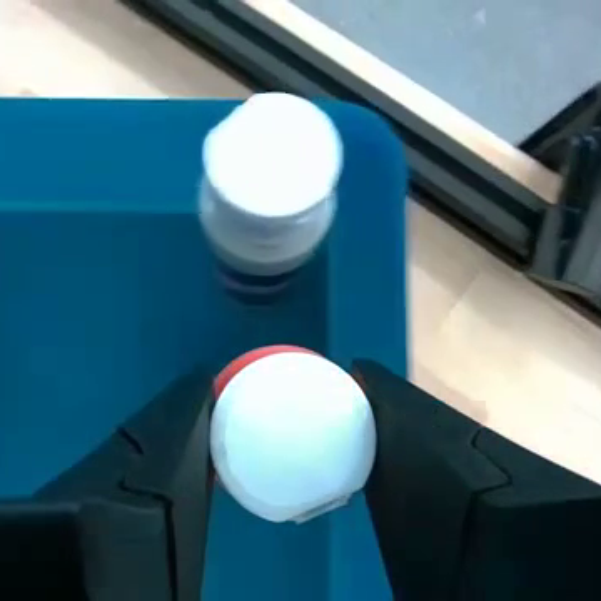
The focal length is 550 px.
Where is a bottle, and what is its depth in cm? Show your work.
Position in the image: (291, 433)
Opposite edges: (292, 346), (292, 521)
Apparent size = 521 - 346 = 175 px
Real size ≈ 2.7 cm
Distance from the camera = focal length · real size / apparent size = 550 · 2.7 / 175 = 8.5 cm
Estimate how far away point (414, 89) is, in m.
0.216
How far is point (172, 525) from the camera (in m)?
0.063
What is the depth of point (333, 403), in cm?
8.5
